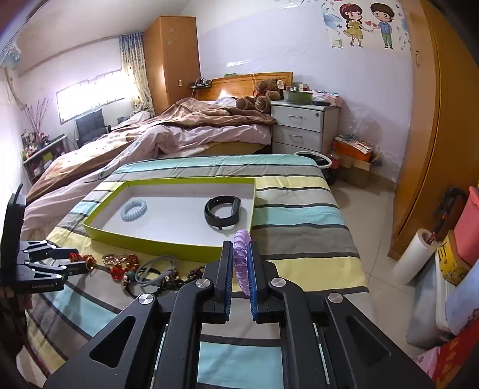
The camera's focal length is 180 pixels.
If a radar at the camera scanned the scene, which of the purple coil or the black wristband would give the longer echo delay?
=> the black wristband
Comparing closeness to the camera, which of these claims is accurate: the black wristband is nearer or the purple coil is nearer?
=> the purple coil is nearer
